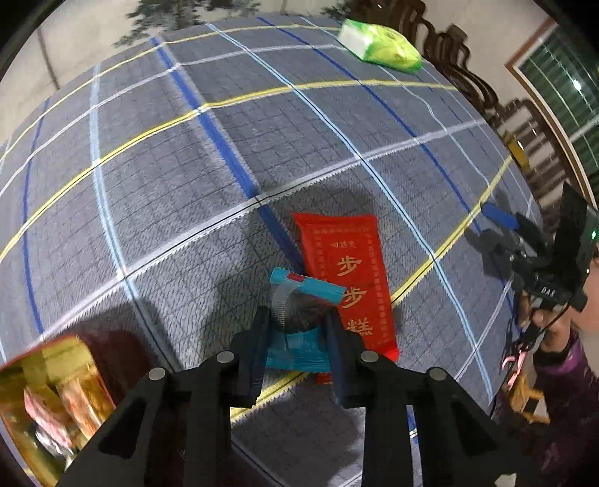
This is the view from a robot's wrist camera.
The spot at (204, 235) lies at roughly 14 cm from the camera.
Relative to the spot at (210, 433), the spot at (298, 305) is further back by 7 cm.
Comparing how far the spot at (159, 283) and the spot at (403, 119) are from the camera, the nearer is the spot at (159, 283).
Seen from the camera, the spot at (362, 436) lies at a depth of 12 cm.
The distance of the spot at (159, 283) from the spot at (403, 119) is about 30 cm.
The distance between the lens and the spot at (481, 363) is 16 cm.
